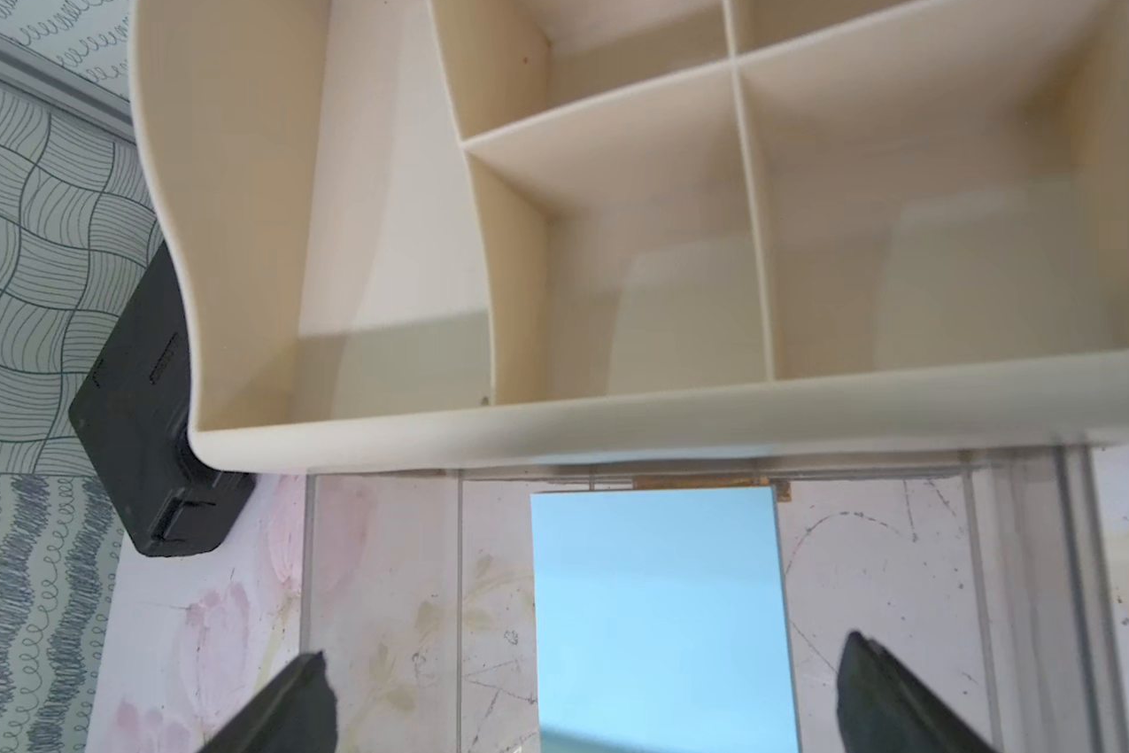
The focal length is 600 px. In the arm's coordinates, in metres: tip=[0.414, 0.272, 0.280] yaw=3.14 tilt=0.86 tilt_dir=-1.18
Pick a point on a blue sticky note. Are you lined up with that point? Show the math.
Blue sticky note: at (662, 633)
Where the gripper would land if lowered straight down: (700, 630)
Gap right in the image ~ -0.011 m
Gap up in the image ~ -0.001 m
Image right, in the arm's axes = (cos(yaw), sin(yaw)) = (cos(3.14), sin(3.14)) = (-1.000, 0.002)
Image up, in the arm's axes = (-sin(yaw), cos(yaw)) = (-0.002, -1.000)
Move = gap right * image right + gap up * image up = -0.011 * (-1.000, 0.002) + (-0.001) * (-0.002, -1.000) = (0.011, 0.001) m
Goal = tip + move = (0.414, 0.272) + (0.011, 0.001) = (0.425, 0.273) m
Length of the move = sqrt(0.011**2 + 0.001**2) = 0.011 m
Lined up (within 0.02 m)? 0.011 < 0.02, so yes
